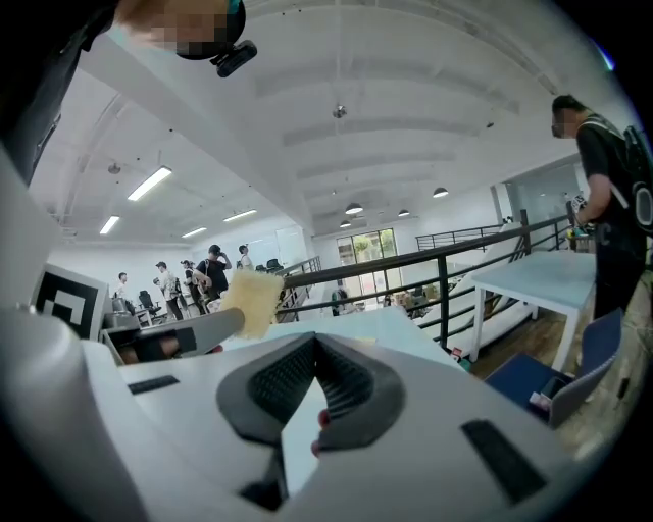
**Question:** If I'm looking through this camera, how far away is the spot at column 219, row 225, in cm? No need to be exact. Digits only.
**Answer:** 493

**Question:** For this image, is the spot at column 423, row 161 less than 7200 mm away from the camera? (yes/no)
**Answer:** yes

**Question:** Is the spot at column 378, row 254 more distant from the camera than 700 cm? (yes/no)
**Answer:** no

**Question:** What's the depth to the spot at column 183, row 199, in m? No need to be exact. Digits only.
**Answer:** 3.12

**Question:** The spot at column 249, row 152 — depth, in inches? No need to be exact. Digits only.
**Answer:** 52

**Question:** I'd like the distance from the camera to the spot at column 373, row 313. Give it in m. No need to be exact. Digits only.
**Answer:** 0.81

